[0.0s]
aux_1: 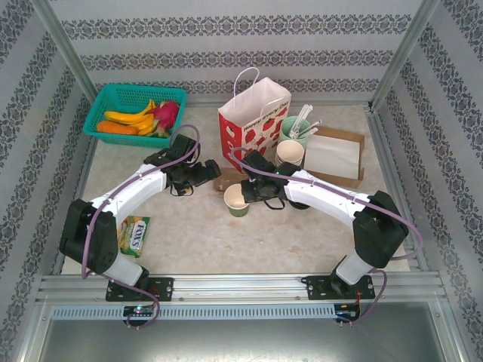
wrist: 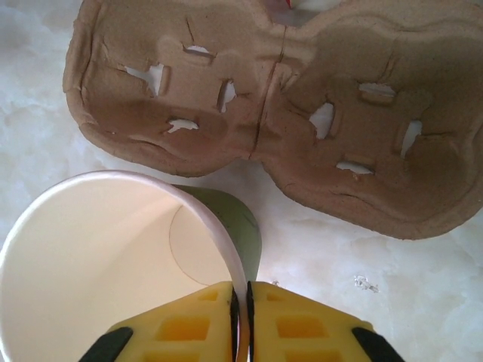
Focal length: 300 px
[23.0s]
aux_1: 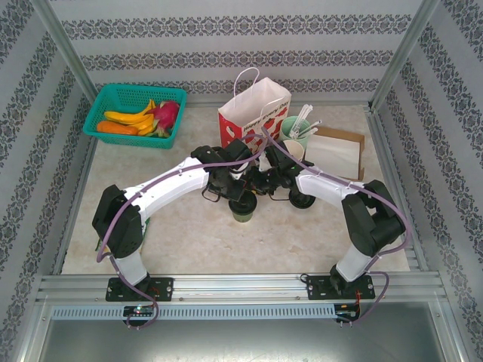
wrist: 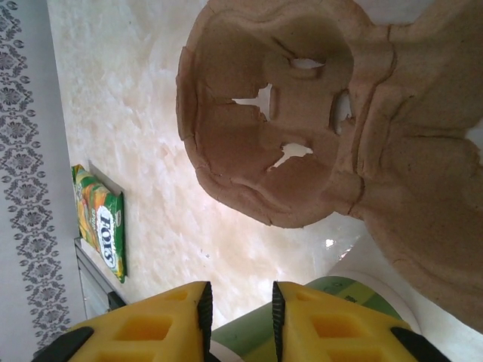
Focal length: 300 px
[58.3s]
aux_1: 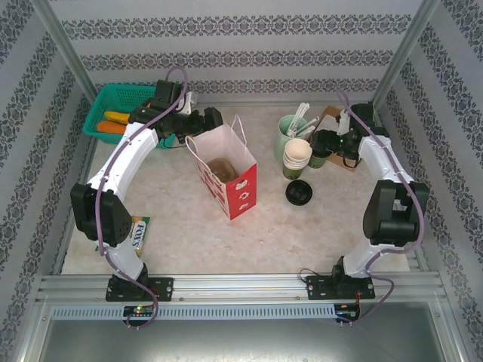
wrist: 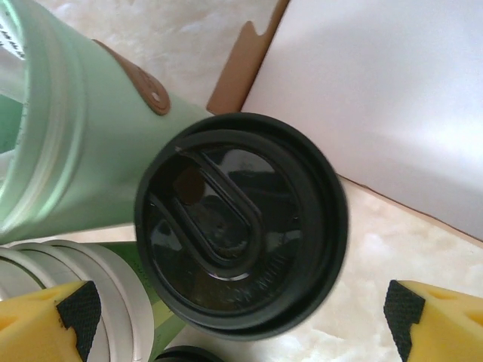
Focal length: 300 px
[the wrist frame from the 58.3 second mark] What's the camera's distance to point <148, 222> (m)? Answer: approximately 0.115 m
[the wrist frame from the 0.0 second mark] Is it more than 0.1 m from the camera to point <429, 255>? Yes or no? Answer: yes
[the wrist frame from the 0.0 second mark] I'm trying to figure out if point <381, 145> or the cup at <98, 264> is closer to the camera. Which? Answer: the cup at <98, 264>
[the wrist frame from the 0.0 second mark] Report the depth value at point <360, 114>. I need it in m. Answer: approximately 0.174 m
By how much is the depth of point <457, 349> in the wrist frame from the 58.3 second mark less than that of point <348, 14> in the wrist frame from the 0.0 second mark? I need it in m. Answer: 0.069 m
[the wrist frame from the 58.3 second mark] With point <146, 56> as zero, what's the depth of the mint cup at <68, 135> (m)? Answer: approximately -0.159 m
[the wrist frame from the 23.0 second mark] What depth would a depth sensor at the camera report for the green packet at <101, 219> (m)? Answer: approximately 0.398 m
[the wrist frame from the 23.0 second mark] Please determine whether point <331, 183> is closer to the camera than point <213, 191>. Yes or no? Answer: yes
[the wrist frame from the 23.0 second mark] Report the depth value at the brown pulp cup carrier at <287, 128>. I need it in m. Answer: approximately 0.175 m
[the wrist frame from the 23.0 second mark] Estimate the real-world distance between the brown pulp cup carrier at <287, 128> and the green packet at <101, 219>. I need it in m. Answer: approximately 0.320 m
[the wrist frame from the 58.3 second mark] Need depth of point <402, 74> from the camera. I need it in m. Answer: approximately 0.189 m
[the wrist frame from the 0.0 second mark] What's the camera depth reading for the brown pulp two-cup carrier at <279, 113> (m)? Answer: approximately 0.154 m
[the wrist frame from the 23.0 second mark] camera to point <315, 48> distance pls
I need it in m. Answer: approximately 0.135 m
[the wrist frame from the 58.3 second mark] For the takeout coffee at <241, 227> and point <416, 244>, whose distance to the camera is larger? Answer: point <416, 244>
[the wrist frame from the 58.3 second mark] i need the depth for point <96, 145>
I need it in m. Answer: approximately 0.119 m
